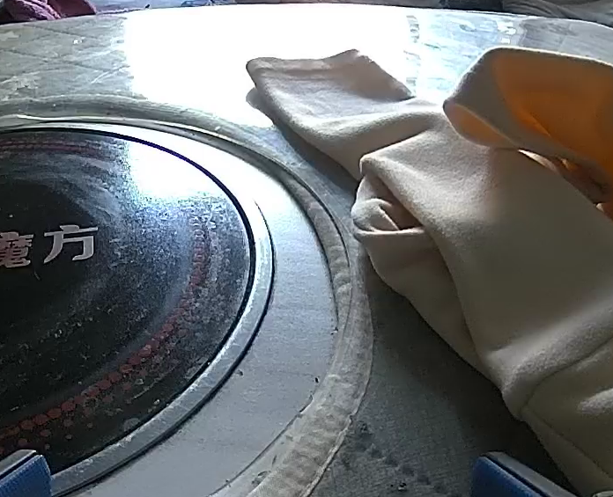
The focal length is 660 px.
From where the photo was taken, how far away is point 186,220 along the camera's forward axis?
25.6 centimetres

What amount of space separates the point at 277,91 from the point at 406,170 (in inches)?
5.05

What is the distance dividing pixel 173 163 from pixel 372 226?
0.12 meters

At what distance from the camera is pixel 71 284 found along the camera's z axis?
219 mm

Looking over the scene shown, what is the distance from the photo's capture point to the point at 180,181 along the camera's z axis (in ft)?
0.92

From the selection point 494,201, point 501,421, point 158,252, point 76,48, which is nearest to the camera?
point 501,421

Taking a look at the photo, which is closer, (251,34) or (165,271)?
(165,271)

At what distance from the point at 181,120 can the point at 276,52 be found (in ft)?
0.41

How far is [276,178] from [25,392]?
15.0 cm

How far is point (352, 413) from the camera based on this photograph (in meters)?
0.17

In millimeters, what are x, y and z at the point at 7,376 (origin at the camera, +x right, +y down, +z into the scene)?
(-90, 38, 180)

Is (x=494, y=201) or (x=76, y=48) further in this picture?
(x=76, y=48)

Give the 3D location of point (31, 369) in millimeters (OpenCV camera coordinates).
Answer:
(-83, 36, 184)

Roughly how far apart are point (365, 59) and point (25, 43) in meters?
0.25

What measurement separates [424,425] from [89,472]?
0.09m

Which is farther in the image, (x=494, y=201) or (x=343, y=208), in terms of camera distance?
(x=343, y=208)

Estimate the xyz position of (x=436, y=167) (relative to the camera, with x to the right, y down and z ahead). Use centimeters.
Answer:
(4.8, -3.0, 24.0)

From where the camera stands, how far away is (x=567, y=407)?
5.86 inches

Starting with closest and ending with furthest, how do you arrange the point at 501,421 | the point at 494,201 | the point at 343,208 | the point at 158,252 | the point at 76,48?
the point at 501,421, the point at 494,201, the point at 158,252, the point at 343,208, the point at 76,48

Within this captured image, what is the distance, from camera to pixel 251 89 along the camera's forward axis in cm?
37.0

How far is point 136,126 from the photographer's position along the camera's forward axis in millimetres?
326

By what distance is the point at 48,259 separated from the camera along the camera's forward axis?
0.751ft

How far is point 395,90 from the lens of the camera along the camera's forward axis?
359 mm
